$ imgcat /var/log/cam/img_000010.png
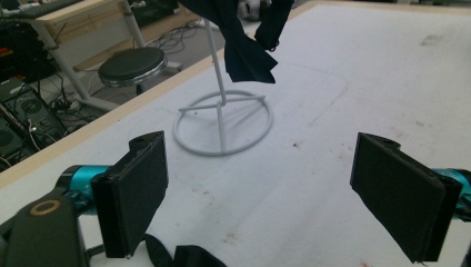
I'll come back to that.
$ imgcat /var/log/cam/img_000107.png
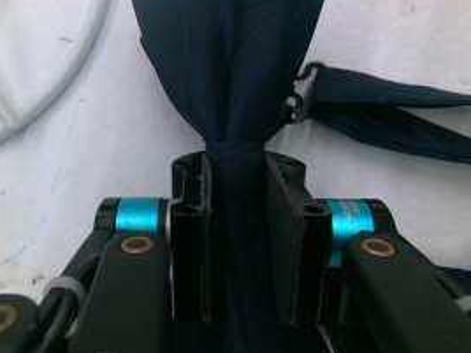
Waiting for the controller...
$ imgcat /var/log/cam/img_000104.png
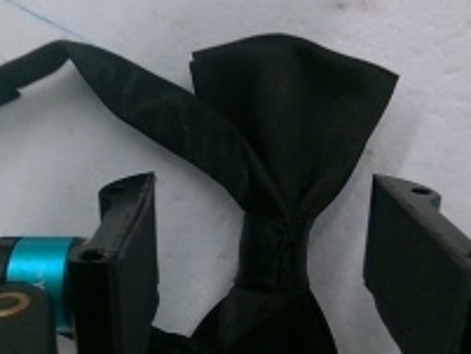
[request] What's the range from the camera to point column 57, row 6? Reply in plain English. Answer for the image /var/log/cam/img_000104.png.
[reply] Close to 5.5 inches.
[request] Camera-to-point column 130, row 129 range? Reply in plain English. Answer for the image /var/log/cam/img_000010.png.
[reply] Maybe 13.8 inches.
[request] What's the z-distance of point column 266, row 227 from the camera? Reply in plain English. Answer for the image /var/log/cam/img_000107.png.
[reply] Roughly 3.7 inches.
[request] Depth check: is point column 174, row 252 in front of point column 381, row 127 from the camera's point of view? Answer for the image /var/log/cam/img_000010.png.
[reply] yes
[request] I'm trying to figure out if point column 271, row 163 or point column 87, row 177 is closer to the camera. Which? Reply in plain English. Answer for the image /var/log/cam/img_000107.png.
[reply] I'd say point column 271, row 163.
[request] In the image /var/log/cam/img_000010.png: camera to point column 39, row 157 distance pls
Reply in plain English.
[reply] Point column 39, row 157 sits about 14.3 inches away.
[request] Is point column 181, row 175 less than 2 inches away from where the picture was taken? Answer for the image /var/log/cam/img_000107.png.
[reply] no
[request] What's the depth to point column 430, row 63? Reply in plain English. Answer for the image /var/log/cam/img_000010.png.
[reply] Its depth is about 14.4 inches.
